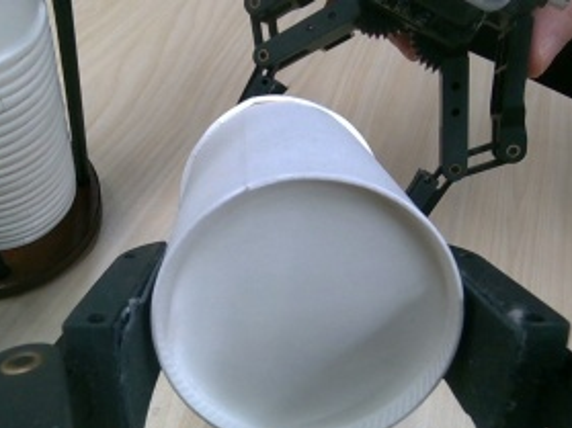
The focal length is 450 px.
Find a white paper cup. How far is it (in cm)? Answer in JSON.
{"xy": [308, 295], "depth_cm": 7.7}
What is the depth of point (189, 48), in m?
0.34
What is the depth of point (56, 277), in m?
0.22
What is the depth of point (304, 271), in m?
0.08
